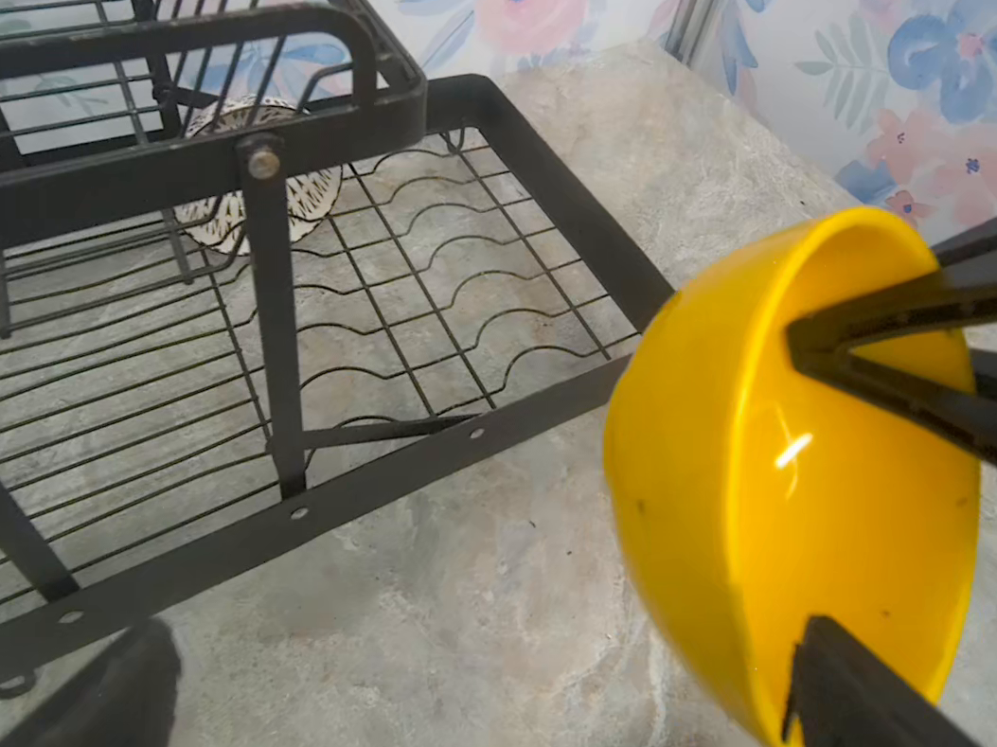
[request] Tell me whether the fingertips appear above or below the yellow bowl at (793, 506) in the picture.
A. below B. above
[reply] A
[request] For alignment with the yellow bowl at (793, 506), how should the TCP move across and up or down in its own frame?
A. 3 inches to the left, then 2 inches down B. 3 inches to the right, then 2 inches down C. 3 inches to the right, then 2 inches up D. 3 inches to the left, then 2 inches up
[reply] B
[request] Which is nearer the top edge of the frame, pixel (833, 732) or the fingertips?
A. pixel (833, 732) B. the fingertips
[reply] B
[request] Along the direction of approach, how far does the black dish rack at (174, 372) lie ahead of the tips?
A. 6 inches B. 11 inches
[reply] B
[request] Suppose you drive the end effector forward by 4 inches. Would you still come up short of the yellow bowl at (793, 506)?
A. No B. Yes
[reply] A
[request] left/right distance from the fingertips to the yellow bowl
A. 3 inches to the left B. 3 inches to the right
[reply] B
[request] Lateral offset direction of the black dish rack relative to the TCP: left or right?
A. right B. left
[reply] B
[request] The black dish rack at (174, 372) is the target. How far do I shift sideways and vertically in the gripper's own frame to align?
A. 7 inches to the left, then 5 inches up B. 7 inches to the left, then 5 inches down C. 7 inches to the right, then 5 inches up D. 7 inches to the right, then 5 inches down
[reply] B
